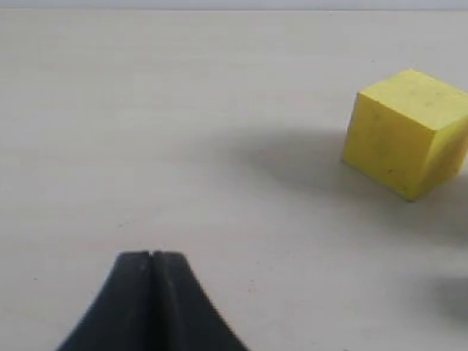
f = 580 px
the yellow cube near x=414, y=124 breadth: 83 mm
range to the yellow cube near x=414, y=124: 374 mm
